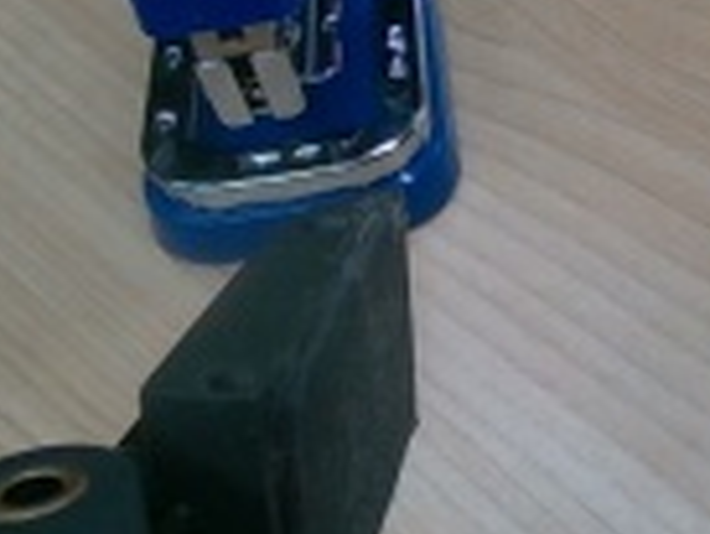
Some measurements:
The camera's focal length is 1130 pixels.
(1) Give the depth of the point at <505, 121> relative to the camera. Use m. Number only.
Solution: 0.226
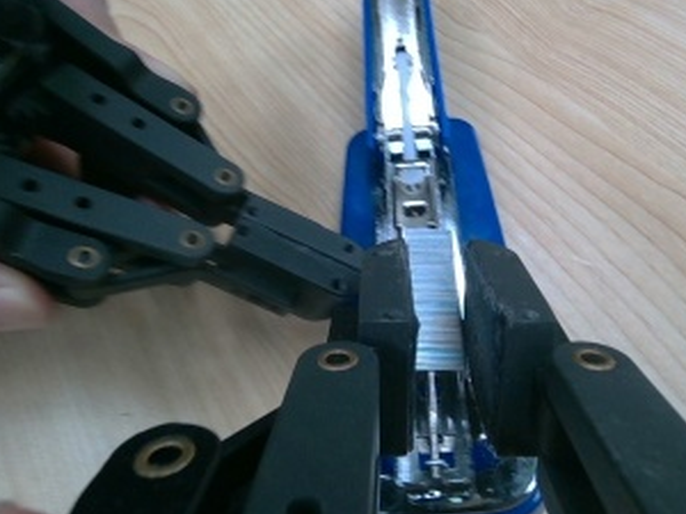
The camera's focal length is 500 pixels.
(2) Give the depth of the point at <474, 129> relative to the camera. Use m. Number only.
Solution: 0.176
